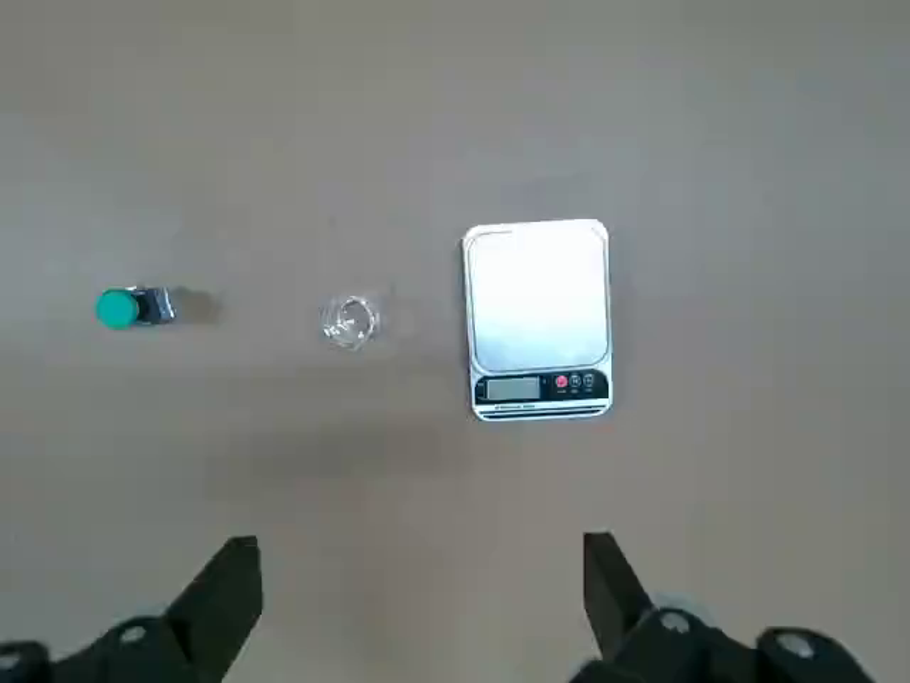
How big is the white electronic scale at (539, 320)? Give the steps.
True size ≈ 20.3 cm
Edges: (533, 223), (542, 419)
Size in pixels = √((542 - 533)² + (419 - 223)²) = 196 px
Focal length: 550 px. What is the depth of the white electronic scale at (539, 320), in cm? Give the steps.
Depth = focal length × true size / size in pixels = 550 × 20.3 / 196 = 57.0 cm
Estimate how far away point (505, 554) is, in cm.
61.9
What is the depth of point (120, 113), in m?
0.573
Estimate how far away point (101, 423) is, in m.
0.612
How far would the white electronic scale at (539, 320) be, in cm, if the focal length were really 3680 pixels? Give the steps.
Depth = focal length × true size / size in pixels = 3680 × 20.3 / 196 = 381.1 cm
